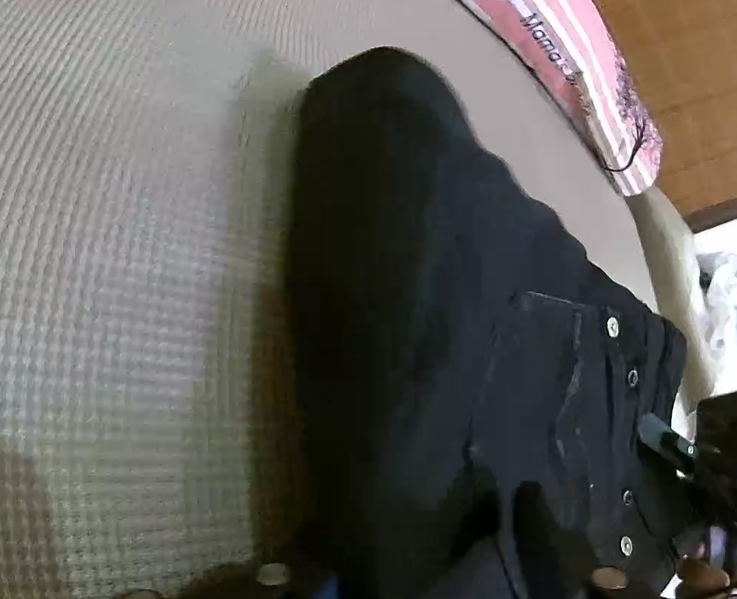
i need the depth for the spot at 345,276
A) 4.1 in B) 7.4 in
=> A
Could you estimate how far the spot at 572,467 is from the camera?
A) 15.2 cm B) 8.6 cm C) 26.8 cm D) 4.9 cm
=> A
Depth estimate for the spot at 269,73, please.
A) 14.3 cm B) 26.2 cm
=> A
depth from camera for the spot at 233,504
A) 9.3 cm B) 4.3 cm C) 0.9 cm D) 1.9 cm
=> A
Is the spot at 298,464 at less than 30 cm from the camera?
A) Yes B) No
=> A
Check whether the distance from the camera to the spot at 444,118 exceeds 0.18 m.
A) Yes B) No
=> B
